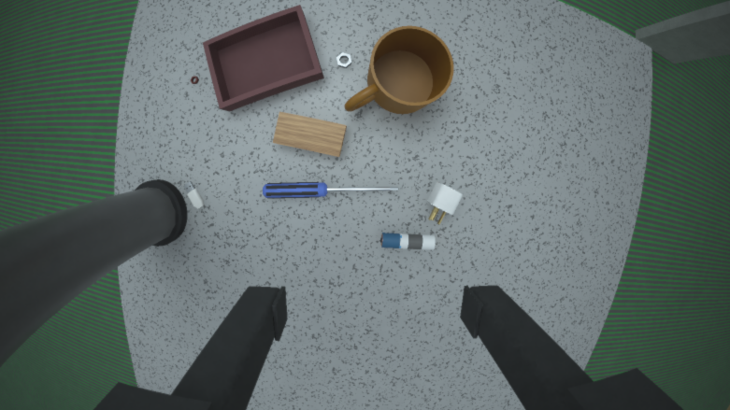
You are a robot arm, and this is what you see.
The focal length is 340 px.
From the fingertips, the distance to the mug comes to 32 cm.
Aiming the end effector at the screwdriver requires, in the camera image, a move up.
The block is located 28 cm from the end effector's fingertips.
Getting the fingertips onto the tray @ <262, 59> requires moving 12 cm to the left, 18 cm up and 28 cm forward.
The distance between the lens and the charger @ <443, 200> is 37 cm.
